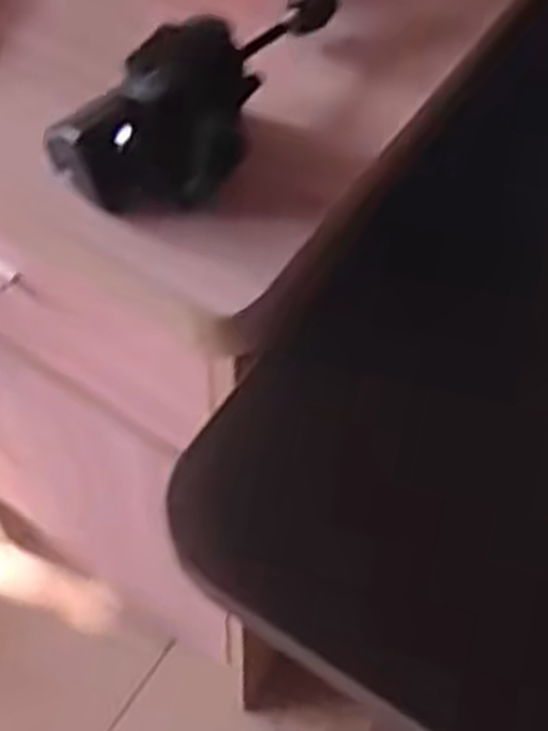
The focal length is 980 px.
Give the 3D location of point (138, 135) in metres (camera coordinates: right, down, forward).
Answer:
(-0.044, -0.075, 0.316)

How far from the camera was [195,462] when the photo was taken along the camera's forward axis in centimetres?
30.9

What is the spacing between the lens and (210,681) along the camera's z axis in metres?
0.990

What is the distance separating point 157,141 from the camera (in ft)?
1.041

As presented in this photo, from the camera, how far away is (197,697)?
0.984m

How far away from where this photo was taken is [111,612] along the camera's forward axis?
102.2 centimetres

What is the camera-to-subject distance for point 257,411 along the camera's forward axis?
33.4 cm

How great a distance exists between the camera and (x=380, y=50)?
39.3cm

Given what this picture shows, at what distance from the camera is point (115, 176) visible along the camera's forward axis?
1.069 feet

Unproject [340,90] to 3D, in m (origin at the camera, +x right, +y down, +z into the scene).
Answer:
(0.026, -0.108, 0.379)

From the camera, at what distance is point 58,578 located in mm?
1035

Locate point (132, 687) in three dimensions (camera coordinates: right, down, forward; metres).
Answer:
(-0.141, 0.319, 0.991)
